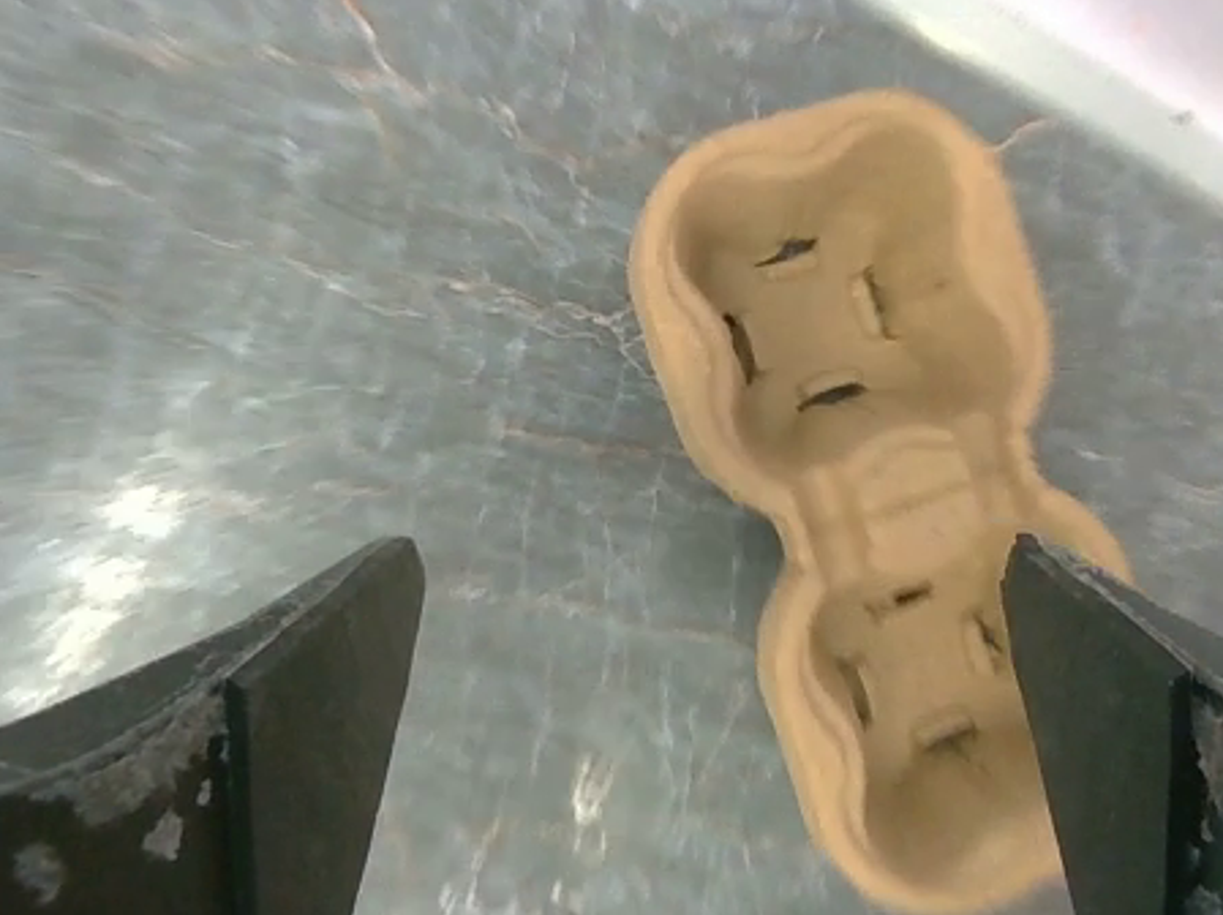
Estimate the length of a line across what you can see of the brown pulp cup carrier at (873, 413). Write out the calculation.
Real size ≈ 21.3 cm
Edges: (778, 116), (1027, 888)
Apparent size = √((1027 - 778)² + (888 - 116)²) = 811 px
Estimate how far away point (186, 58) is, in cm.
30.2
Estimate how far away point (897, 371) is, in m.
0.317
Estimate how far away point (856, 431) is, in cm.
29.2
